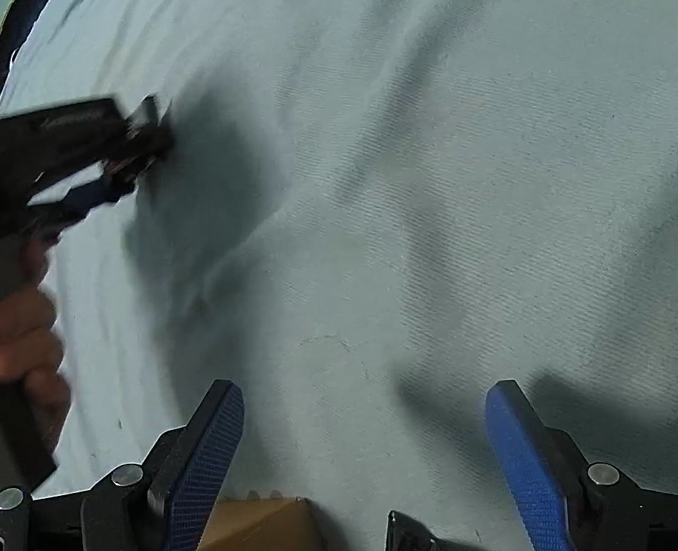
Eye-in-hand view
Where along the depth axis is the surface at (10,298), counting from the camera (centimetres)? Maybe 14.6 centimetres.
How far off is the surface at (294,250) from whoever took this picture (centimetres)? The depth is 18.2 centimetres.
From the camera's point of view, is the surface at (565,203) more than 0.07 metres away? yes
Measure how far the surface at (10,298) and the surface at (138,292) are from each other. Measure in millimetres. roughly 109 millimetres
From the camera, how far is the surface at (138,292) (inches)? I'd estimate 10.0 inches.
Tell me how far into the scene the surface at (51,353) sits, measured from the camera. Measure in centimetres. Maybe 15.7 centimetres.
